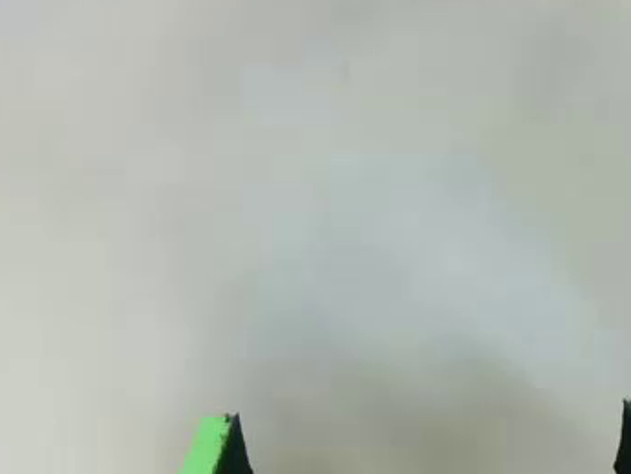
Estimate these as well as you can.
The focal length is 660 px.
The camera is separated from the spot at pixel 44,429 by 24.5 cm.
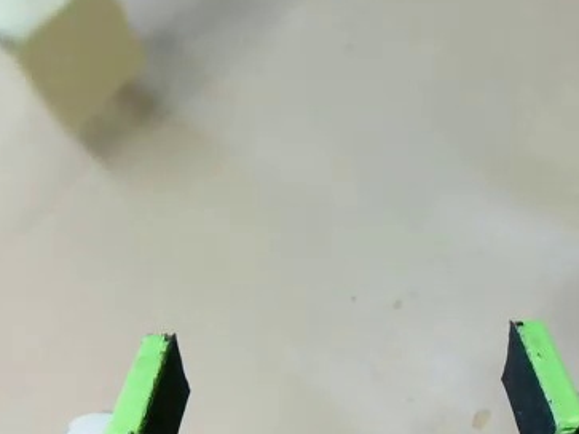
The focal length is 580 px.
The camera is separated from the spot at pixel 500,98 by 35.2 cm.
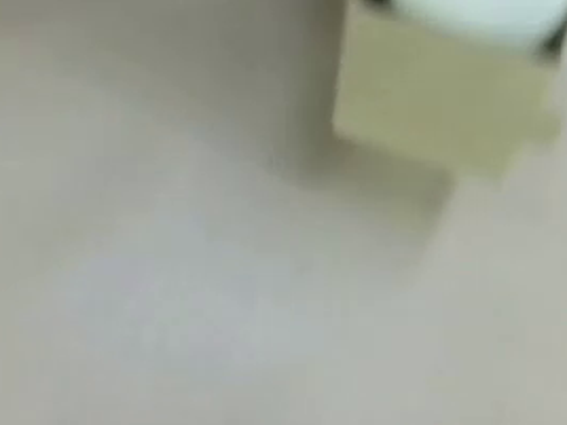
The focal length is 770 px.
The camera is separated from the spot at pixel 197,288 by 41.0 cm.
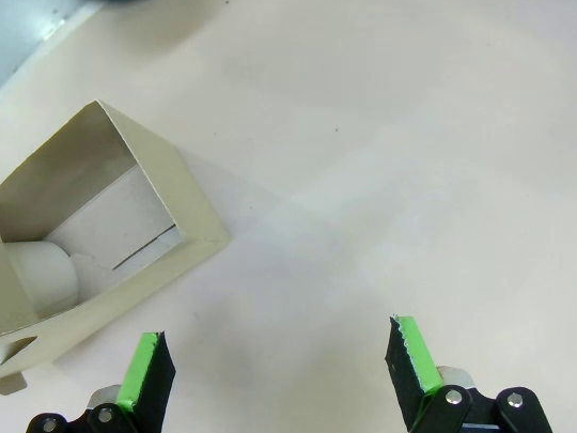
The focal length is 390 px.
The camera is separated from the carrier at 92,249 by 25.7 cm.
